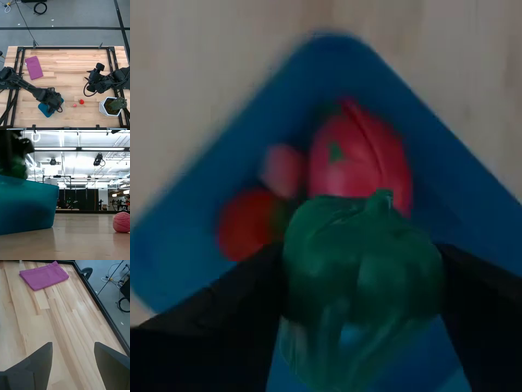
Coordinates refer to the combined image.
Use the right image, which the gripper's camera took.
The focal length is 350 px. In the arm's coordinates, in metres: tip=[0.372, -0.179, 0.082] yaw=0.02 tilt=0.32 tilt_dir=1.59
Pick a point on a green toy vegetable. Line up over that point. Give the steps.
Green toy vegetable: pixel (359, 267)
Spot straight below the gripper: (358, 260)
Gap right in the image ~ -0.002 m
Gap up in the image ~ 0.003 m
Image right, in the arm's axes = (cos(yaw), sin(yaw)) = (cos(0.02), sin(0.02)) = (1.000, 0.020)
Image up, in the arm's axes = (-sin(yaw), cos(yaw)) = (-0.020, 1.000)
Move = gap right * image right + gap up * image up = -0.002 * (1.000, 0.020) + 0.003 * (-0.020, 1.000) = (-0.002, 0.003) m
Goal = tip + move = (0.372, -0.179) + (-0.002, 0.003) = (0.370, -0.176) m
Length of the move = sqrt((-0.002)**2 + 0.003**2) = 0.004 m
Lined up before the move (within 0.02 m)? 0.004 < 0.02, so yes
